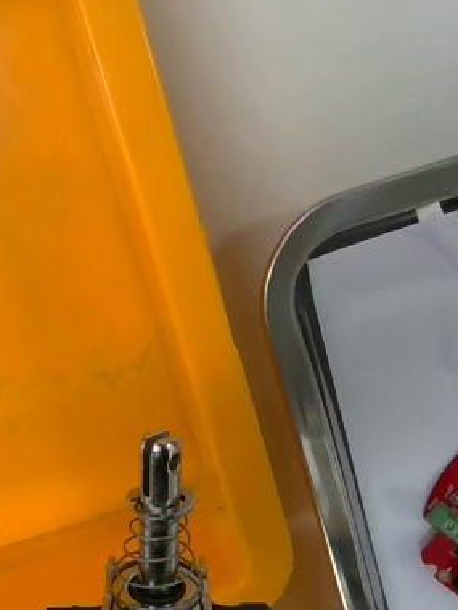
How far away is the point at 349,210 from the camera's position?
227 mm

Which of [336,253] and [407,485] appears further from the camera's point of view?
[407,485]

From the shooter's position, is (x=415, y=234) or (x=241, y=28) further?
(x=415, y=234)

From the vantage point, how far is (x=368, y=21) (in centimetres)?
24.8

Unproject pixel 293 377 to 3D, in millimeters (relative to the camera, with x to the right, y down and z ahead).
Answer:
(23, 27, 237)

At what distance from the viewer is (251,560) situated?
0.205 metres

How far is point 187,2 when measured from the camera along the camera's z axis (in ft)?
0.765

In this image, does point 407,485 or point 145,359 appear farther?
point 407,485

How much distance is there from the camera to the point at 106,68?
0.169 m

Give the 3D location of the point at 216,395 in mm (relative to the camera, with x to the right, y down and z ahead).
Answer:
(-4, 27, 193)

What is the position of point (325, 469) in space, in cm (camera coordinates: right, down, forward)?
(3.7, 6.3, 24.6)

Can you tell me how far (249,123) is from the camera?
0.807 feet

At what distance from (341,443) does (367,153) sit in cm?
12.1

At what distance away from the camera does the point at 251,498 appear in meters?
0.201

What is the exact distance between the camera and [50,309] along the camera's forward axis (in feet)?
0.794

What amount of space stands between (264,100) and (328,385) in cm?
11.7

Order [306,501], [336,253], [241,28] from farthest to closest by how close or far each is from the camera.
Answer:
[306,501] → [336,253] → [241,28]

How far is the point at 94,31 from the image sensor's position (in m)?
0.166

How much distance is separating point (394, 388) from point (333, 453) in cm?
4.6

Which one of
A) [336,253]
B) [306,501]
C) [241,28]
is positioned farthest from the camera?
[306,501]

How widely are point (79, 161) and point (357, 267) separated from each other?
0.117m

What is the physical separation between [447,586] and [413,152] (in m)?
0.195

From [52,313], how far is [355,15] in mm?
161
